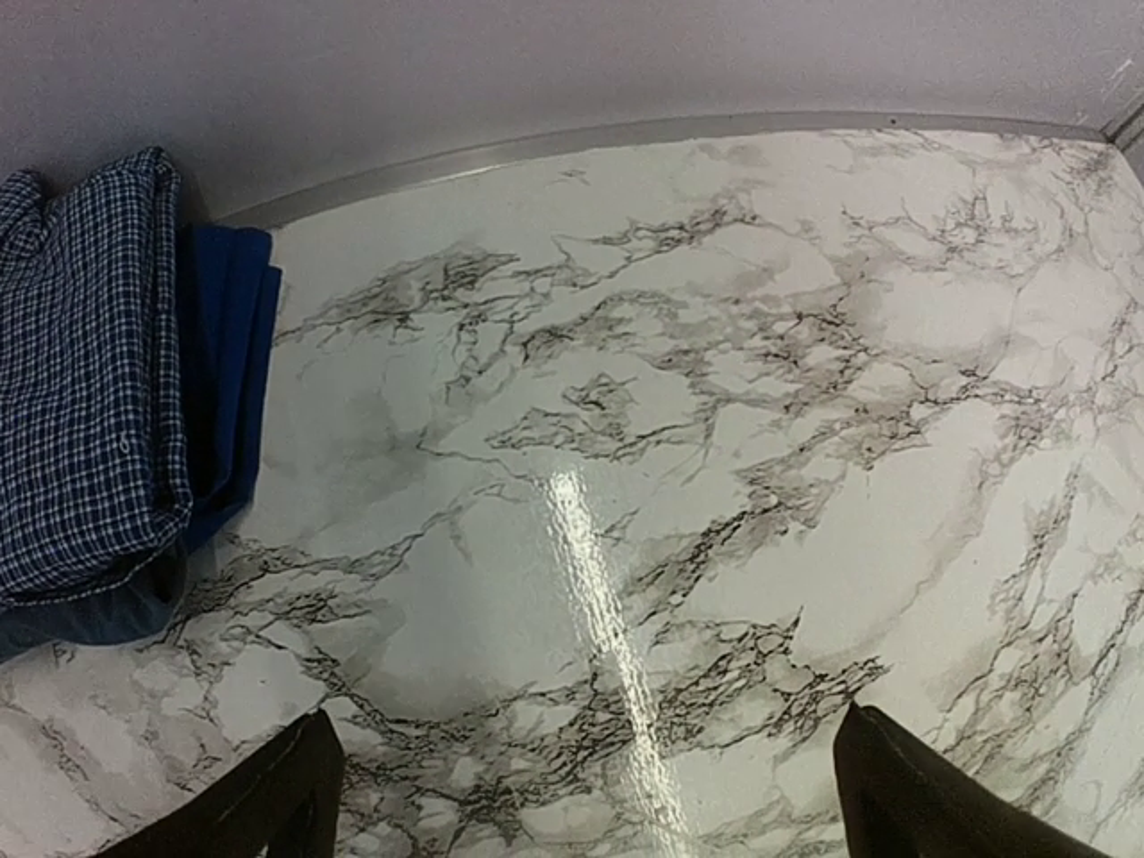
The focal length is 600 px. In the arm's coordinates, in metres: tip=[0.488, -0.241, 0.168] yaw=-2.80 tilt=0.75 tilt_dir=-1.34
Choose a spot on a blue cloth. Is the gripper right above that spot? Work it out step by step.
Blue cloth: at (93, 442)
Where the gripper would land: (553, 682)
Gap right in the picture: about -0.162 m
Gap up in the picture: about 0.072 m
Picture right, in the arm's axes = (cos(yaw), sin(yaw)) = (cos(-2.80), sin(-2.80)) = (-0.942, -0.335)
Picture up, in the arm's axes = (-sin(yaw), cos(yaw)) = (0.335, -0.942)
Move = gap right * picture right + gap up * picture up = -0.162 * (-0.942, -0.335) + 0.072 * (0.335, -0.942) = (0.177, -0.014) m
Target = tip + move = (0.488, -0.241) + (0.177, -0.014) = (0.665, -0.255) m
Length of the move = sqrt(0.177^2 + (-0.014)^2) = 0.178 m
Lined up (within 0.02 m)? 0.178 >= 0.02, so no
